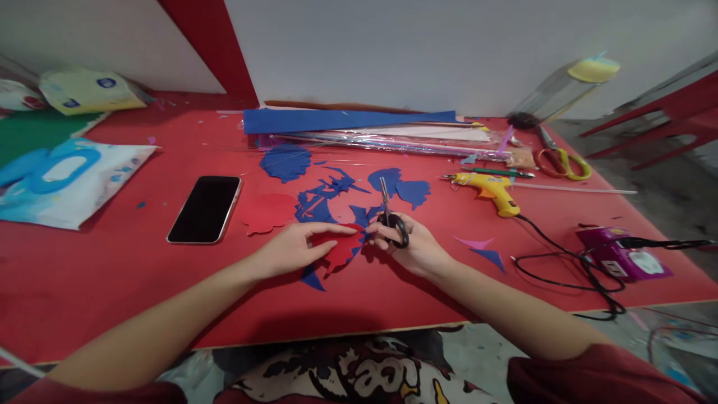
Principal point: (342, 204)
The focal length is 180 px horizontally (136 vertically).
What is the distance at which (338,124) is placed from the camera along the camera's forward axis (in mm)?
359

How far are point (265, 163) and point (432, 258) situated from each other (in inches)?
13.54

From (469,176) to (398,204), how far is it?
157mm

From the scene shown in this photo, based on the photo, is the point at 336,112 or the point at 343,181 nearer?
the point at 343,181

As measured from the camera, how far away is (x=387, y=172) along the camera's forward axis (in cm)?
34.1

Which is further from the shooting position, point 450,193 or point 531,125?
point 531,125

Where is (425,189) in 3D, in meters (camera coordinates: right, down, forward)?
(0.158, -0.038, 0.335)

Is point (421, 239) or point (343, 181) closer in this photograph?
point (421, 239)

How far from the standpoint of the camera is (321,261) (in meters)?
0.259

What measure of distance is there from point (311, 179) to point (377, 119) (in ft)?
0.758

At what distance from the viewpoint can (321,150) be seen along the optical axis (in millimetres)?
363

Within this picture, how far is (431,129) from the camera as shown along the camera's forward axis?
1.255 feet

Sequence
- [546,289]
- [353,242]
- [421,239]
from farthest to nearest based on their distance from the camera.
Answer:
1. [546,289]
2. [353,242]
3. [421,239]

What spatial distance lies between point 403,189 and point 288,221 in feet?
0.722

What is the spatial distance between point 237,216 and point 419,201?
1.038 feet

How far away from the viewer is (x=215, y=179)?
31.1 centimetres

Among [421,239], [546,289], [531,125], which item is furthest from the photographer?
[531,125]

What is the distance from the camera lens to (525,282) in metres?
0.260

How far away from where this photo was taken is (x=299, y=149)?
35.8 centimetres

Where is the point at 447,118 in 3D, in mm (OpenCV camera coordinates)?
(259, -279, 433)

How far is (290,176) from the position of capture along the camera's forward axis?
0.332 metres

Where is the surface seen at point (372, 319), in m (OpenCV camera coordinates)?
(0.039, 0.198, 0.228)

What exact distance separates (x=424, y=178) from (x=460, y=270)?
0.745 feet
